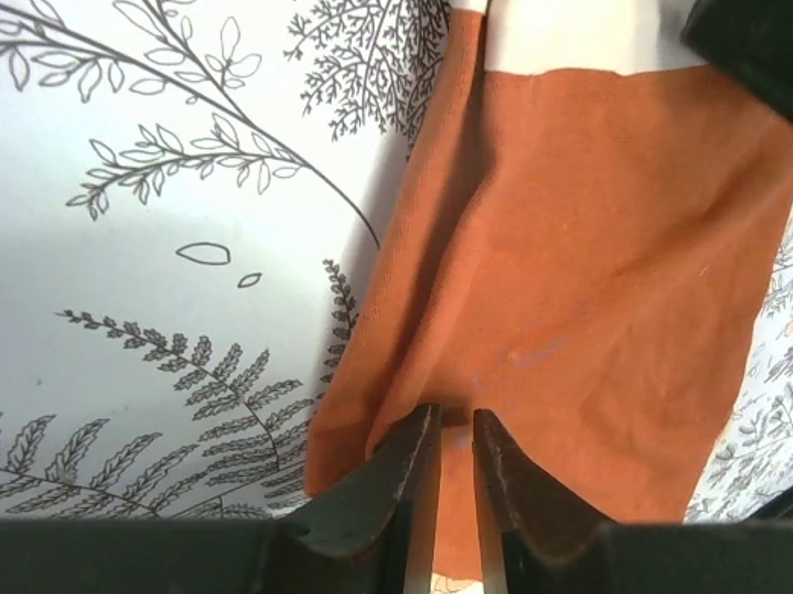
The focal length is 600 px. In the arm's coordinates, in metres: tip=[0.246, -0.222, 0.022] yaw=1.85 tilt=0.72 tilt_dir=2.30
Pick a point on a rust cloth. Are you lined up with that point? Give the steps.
Rust cloth: pixel (571, 277)
Spot straight below the gripper: (453, 419)
Gap right in the image ≈ 0.035 m
Gap up in the image ≈ 0.029 m
Image right, in the arm's axes = (cos(yaw), sin(yaw)) = (cos(1.85), sin(1.85)) = (-0.276, 0.961)
Image up, in the arm's axes = (-sin(yaw), cos(yaw)) = (-0.961, -0.276)
Move = gap right * image right + gap up * image up = 0.035 * (-0.276, 0.961) + 0.029 * (-0.961, -0.276) = (-0.038, 0.026) m
Goal = tip + move = (0.246, -0.222) + (-0.038, 0.026) = (0.208, -0.196) m
Distance to move = sqrt((-0.038)^2 + 0.026^2) = 0.046 m
Lined up (within 0.02 m)? 0.046 >= 0.02, so no
